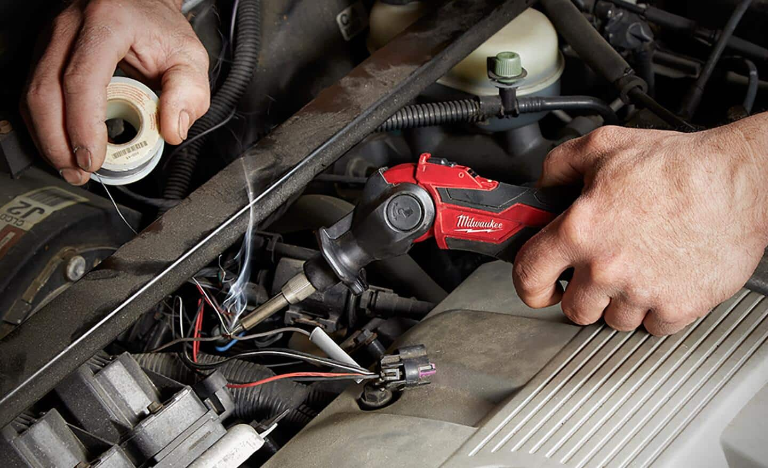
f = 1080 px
How much distance separates the camera from the red wire at pixel [289, 377]? -> Close to 57.5 centimetres.
How much distance separates the camera from the black wire at pixel [282, 354]? -> Close to 58.6 centimetres.
How much distance separates the camera from the red and black power tool? -> Close to 56.0 centimetres.
How much distance separates the camera from the surface at [501, 72]? -> Close to 68.3 centimetres.
How much distance separates the camera from the solder spool at pixel [145, 138]? -> Close to 58.7 centimetres.
How much distance separates the camera from the surface at [84, 26]? -> Close to 62.1 centimetres.
Work out how far the surface at [678, 396] is from the camera's viewpoint. -> About 53.3 centimetres.
